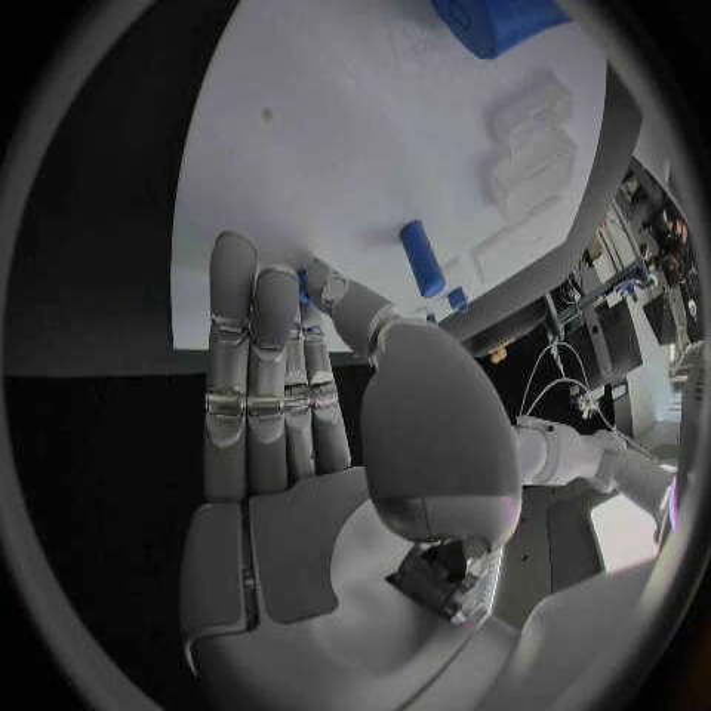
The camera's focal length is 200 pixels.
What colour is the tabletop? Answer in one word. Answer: White
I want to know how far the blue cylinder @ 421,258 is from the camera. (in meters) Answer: 0.104
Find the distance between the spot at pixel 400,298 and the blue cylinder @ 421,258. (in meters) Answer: 0.119
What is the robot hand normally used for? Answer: It is used for grasping and handling objects.
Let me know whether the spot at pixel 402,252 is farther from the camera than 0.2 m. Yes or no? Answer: No
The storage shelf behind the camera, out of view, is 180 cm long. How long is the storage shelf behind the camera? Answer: 180 cm
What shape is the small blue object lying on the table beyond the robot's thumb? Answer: It is shaped like a cylinder.
